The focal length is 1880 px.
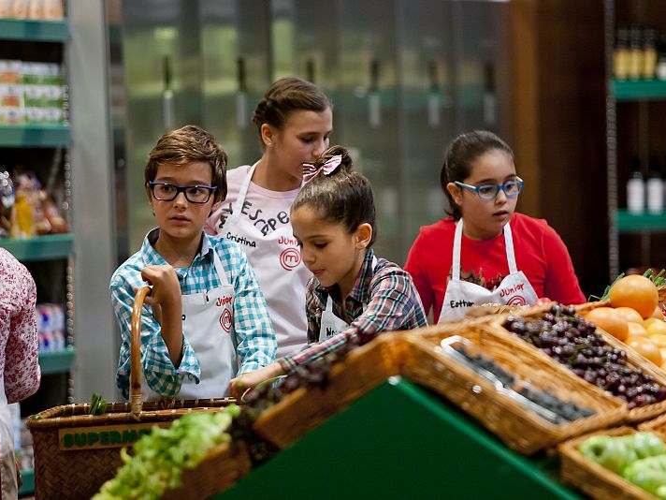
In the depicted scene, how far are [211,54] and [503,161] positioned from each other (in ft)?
15.8

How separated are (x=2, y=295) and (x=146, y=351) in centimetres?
40

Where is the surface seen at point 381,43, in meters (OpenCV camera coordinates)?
(0.30, -1.29, 11.76)

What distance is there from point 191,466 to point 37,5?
5783mm

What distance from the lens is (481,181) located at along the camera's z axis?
599cm

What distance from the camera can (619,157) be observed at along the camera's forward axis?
12.4m

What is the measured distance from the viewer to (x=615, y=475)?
124 inches

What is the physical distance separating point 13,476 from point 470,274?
6.01 feet

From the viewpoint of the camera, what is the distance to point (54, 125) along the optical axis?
8.95 meters

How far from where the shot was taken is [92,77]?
9.39m

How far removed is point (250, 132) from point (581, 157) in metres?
2.87

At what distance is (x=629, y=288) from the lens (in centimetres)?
501

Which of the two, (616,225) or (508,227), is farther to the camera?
(616,225)

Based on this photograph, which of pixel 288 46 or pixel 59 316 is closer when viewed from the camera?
pixel 59 316

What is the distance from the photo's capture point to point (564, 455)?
318 cm

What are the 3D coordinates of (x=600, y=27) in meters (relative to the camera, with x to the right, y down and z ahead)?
(1.80, -1.49, 12.68)

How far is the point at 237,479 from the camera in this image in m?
3.54

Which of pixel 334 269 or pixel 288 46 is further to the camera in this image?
pixel 288 46

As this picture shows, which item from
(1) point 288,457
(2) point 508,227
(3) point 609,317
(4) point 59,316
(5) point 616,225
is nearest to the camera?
(1) point 288,457

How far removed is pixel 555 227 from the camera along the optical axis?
12.5 metres

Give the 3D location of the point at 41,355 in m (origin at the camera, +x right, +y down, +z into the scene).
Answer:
(-1.36, 0.49, 8.81)

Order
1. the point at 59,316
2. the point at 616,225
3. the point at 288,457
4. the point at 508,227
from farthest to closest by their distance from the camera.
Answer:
the point at 616,225, the point at 59,316, the point at 508,227, the point at 288,457

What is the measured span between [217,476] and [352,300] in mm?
1372
